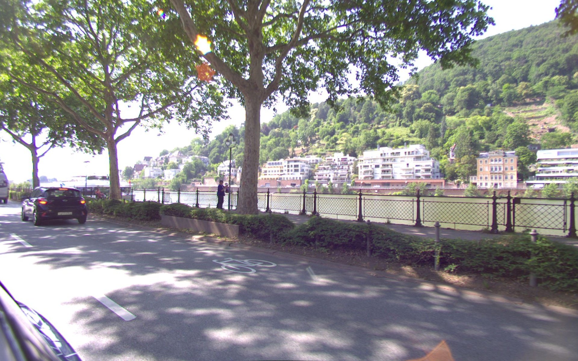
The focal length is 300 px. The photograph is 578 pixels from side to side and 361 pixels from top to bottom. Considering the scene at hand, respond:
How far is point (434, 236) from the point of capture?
8.73 metres

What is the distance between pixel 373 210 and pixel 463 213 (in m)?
3.16

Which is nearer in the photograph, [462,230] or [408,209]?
[462,230]

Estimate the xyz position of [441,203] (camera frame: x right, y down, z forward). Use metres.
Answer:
(5.40, 0.81, 10.34)

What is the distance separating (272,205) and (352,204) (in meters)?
5.11

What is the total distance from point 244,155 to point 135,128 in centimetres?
1527

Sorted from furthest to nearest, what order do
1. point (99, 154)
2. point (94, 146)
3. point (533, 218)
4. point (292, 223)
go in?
point (99, 154) > point (94, 146) > point (533, 218) > point (292, 223)

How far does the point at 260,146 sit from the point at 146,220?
5.47 metres

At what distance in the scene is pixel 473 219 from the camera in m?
9.69

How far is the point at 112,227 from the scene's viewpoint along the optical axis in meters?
11.5

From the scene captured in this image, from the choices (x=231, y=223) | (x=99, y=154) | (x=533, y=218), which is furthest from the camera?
(x=99, y=154)

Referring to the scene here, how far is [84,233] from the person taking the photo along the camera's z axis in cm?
954

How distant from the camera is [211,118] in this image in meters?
25.2

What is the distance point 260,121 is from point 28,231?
853 centimetres

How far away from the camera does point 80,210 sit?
11.6 m

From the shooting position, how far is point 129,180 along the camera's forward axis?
57001 millimetres

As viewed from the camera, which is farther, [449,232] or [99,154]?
[99,154]

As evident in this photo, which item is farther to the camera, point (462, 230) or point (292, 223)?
point (462, 230)

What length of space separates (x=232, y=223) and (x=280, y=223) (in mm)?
1834

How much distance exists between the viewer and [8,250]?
6874mm

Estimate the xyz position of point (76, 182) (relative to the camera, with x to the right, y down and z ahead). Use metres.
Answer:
(-44.14, 0.56, 63.81)

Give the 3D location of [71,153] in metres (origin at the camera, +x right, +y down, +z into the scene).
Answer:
(-31.41, -3.67, 44.36)

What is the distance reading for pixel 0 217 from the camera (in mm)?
14640
